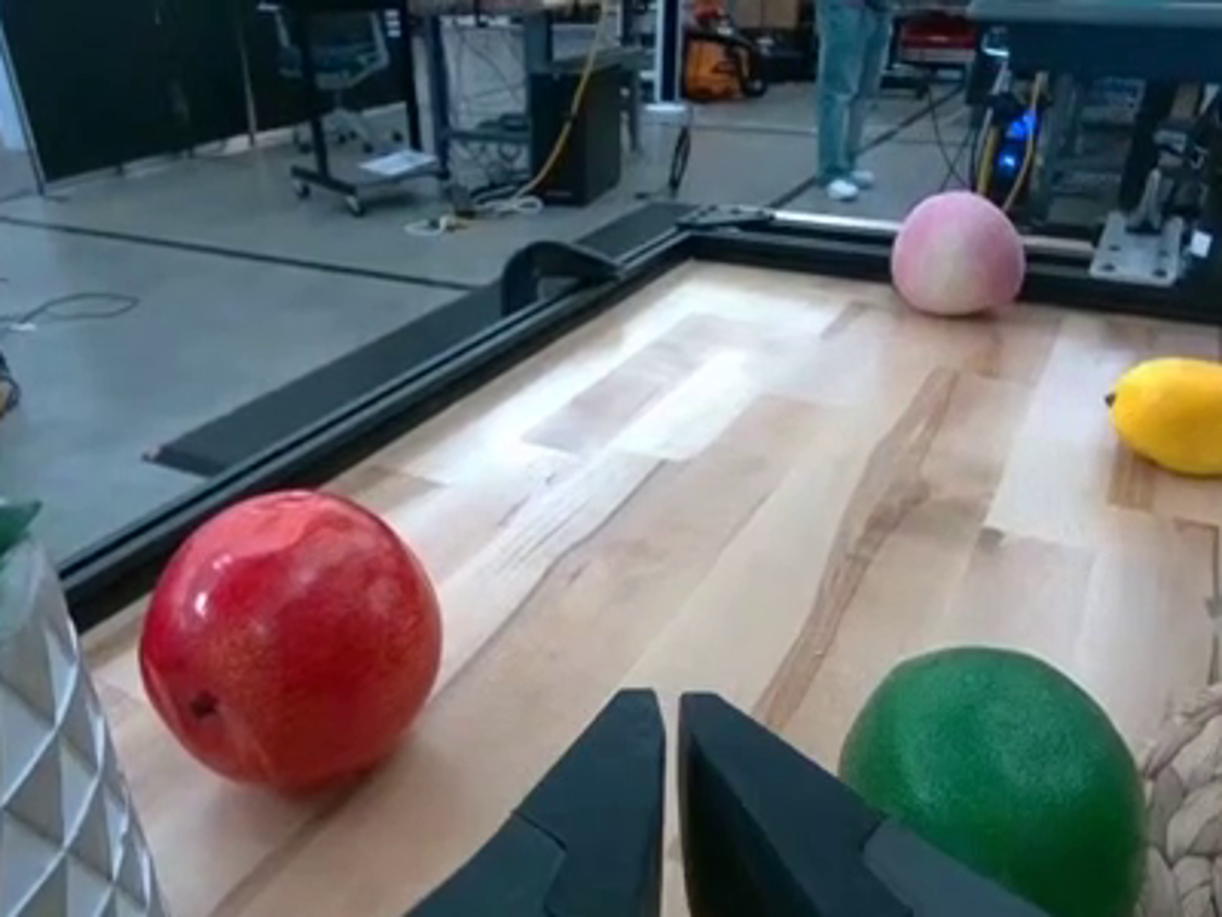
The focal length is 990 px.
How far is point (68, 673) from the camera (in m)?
0.189
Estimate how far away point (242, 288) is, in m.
3.686
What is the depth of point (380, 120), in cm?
527.8
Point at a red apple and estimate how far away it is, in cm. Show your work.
Location: (291, 637)
Edges: (215, 769), (369, 512)
Apparent size = √((369 − 215)² + (769 − 512)²) = 300 px
Physical size ≈ 8.1 cm
Depth = focal length × physical size / apparent size = 990 × 8.1 / 300 = 26.7 cm
